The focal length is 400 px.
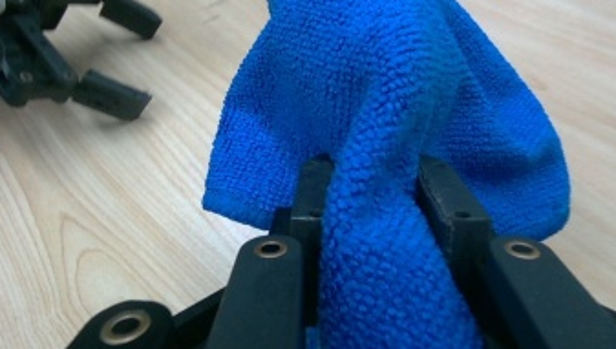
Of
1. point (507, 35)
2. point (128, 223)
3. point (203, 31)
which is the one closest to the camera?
point (128, 223)

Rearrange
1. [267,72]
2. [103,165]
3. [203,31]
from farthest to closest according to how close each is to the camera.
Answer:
1. [203,31]
2. [103,165]
3. [267,72]

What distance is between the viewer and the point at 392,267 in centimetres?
7.2

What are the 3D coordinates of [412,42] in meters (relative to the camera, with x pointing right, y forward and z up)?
(0.023, 0.085, 0.029)

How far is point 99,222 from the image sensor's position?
22.8 cm

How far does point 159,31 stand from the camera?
0.340m

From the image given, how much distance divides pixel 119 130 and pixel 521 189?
0.245m

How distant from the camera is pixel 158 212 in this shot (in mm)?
229

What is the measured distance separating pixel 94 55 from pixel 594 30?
1.325ft

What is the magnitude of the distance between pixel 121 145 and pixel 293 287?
235 millimetres

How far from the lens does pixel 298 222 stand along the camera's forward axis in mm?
79

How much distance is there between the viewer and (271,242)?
7.3cm

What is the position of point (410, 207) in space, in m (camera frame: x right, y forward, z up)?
(0.022, 0.084, -0.007)

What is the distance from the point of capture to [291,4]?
0.107 meters

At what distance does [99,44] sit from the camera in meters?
0.335

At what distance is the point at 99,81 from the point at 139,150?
0.154ft

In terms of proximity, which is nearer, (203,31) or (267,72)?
(267,72)

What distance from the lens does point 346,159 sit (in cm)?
8.6

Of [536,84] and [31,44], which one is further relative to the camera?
[536,84]

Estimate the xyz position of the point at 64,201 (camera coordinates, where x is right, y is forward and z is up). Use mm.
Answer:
(-139, 239, -16)

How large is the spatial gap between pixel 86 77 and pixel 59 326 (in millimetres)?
137

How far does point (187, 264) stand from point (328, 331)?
0.149 metres
